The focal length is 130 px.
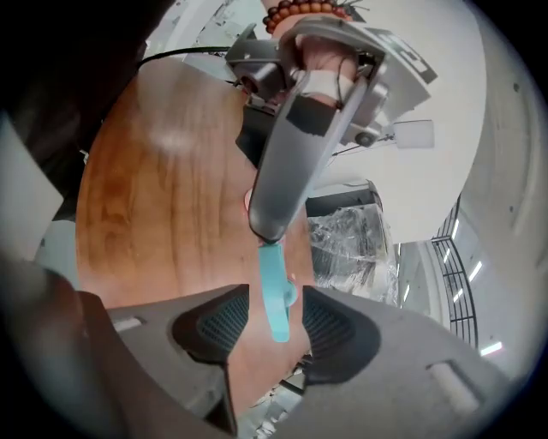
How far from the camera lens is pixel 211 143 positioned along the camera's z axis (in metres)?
0.246

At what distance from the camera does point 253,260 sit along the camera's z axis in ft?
0.926

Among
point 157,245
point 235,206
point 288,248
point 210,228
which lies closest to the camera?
point 157,245

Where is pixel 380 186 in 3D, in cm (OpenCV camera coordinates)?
(128.2, -41.1, 130.9)

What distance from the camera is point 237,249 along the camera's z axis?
257 mm

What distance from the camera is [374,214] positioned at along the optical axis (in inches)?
22.42

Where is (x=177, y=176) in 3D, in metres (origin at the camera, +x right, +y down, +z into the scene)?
(-0.170, -0.076, 0.188)

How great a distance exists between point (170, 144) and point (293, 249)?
401 millimetres

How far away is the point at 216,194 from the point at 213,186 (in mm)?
17

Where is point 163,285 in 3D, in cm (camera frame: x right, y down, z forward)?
(-16.6, 9.7, 14.6)

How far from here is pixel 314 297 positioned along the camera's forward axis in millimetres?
65

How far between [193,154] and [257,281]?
0.299m

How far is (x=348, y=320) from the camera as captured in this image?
37 mm

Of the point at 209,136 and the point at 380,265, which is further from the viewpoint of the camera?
the point at 380,265

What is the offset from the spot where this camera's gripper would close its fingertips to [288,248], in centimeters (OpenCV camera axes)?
(4.4, 3.0, 27.0)

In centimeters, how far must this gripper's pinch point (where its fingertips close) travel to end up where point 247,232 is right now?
18.5

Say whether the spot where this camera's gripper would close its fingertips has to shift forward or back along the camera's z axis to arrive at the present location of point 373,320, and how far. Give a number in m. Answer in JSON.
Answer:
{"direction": "back", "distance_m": 0.074}

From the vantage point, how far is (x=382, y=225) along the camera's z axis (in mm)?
533

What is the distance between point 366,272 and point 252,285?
482 mm

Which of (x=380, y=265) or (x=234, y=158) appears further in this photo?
(x=380, y=265)

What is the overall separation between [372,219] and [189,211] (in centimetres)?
72.3

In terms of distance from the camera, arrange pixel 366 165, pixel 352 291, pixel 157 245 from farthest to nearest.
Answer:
pixel 366 165 > pixel 352 291 > pixel 157 245

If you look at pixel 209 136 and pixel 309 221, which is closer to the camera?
pixel 209 136

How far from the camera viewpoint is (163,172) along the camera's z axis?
168mm

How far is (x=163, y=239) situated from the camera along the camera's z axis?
0.519 ft

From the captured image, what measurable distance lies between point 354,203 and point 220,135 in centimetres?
116.6

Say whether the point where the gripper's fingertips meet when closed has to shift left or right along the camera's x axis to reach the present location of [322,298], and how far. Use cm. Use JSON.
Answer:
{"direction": "right", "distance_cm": 3.1}
